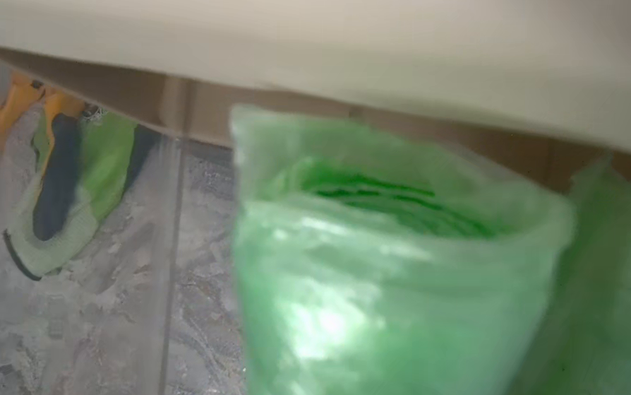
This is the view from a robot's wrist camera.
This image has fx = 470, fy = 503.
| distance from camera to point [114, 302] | 13.5 inches. |
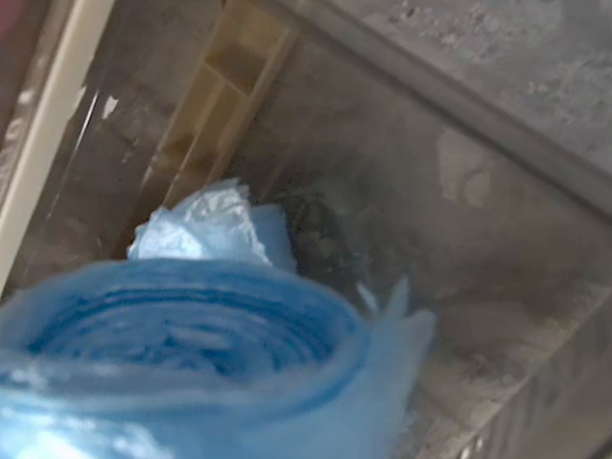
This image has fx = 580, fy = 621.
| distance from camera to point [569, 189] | 6.1 inches. |
